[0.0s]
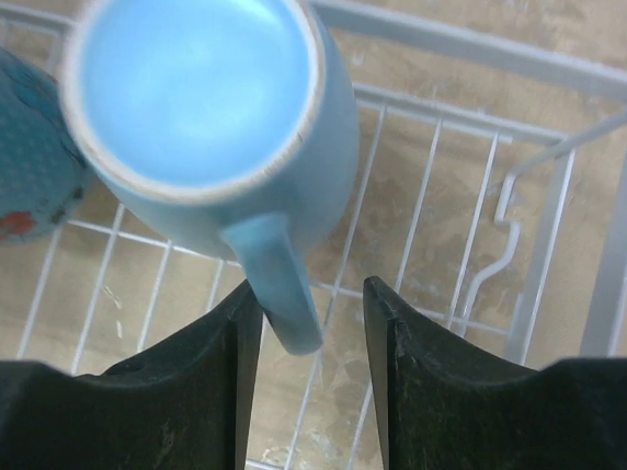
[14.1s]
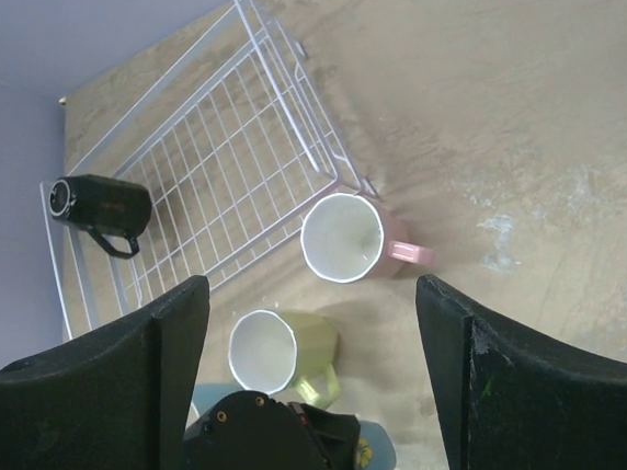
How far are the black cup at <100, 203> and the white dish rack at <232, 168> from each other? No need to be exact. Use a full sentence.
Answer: The straight-line distance between the black cup at <100, 203> and the white dish rack at <232, 168> is 18 cm.
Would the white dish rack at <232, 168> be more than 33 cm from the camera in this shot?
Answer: Yes.
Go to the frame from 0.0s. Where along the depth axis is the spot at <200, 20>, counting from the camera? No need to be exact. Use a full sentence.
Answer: Seen from the camera, the spot at <200, 20> lies at a depth of 10 cm.
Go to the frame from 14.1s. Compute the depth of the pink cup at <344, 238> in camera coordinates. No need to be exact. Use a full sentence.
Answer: The depth of the pink cup at <344, 238> is 46 cm.
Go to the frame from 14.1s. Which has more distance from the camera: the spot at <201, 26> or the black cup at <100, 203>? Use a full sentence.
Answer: When the black cup at <100, 203> and the spot at <201, 26> are compared by camera distance, the farther is the spot at <201, 26>.
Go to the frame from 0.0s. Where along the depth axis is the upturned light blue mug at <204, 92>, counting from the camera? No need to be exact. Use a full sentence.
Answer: Measured from the camera, the upturned light blue mug at <204, 92> is 10 cm away.
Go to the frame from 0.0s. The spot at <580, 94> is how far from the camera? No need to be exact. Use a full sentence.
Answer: Relative to the camera, the spot at <580, 94> sits at a depth of 24 cm.
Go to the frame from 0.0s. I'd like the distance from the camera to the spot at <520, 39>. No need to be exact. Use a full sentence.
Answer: From where the picture was taken, the spot at <520, 39> is about 24 cm away.
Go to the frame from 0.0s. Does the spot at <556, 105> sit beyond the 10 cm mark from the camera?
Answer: Yes.
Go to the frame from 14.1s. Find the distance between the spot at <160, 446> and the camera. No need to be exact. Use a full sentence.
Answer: Relative to the camera, the spot at <160, 446> sits at a depth of 10 cm.
